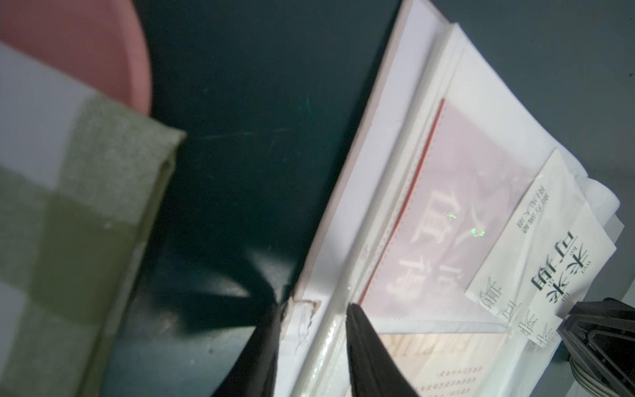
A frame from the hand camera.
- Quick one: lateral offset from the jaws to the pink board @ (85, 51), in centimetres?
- 5.2 cm to the left or so.
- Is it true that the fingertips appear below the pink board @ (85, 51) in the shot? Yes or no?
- Yes.
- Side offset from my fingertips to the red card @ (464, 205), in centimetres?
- 7.8 cm to the right, roughly.
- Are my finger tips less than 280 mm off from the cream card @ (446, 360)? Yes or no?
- Yes
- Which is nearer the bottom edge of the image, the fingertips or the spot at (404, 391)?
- The spot at (404, 391) is nearer the bottom of the image than the fingertips.
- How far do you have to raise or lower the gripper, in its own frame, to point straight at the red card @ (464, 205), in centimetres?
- The gripper should go 3.0 cm up.
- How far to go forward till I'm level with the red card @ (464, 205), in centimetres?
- Close to 3.8 cm.
